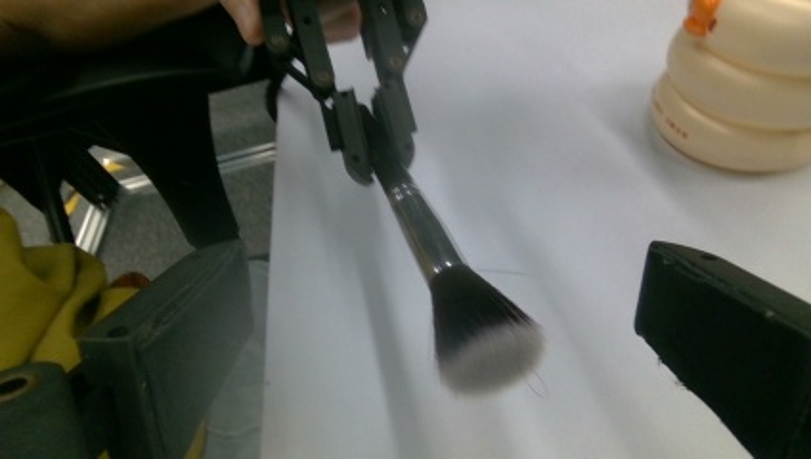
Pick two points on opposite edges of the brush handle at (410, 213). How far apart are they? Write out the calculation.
Real size ≈ 1.2 cm
Endpoints: (398, 220), (429, 204)
Size in the image = sqrt((429 - 398)^2 + (220 - 204)^2) = 35 px
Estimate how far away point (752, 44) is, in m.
0.199
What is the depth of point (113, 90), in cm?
32.6
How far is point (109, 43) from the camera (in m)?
0.347
